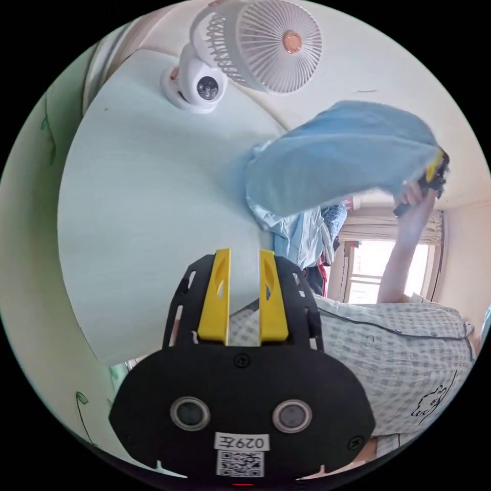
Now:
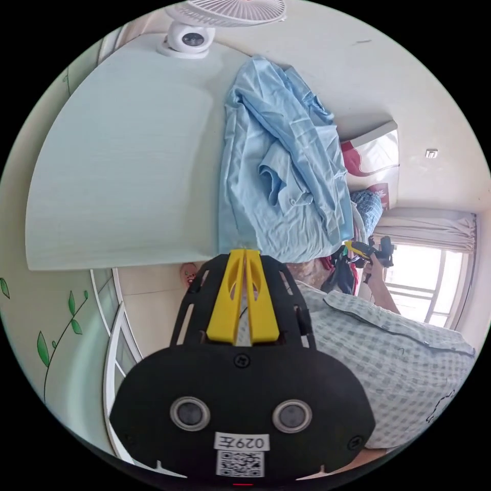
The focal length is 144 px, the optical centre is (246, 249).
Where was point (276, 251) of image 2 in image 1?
hidden
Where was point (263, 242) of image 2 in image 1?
hidden
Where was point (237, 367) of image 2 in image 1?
on the gripper
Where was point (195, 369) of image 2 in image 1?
on the gripper
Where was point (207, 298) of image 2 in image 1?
on the gripper
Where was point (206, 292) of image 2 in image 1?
on the gripper
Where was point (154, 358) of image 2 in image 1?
on the gripper
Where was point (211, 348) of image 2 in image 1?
on the gripper
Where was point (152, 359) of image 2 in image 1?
on the gripper
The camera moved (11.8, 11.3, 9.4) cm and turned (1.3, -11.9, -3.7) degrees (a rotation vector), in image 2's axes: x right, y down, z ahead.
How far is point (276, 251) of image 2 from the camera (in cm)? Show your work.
In image 1: hidden, so can't triangulate
Depth ≈ 26.7 cm
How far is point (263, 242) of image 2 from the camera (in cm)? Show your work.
In image 1: hidden, so can't triangulate
Depth ≈ 24.7 cm
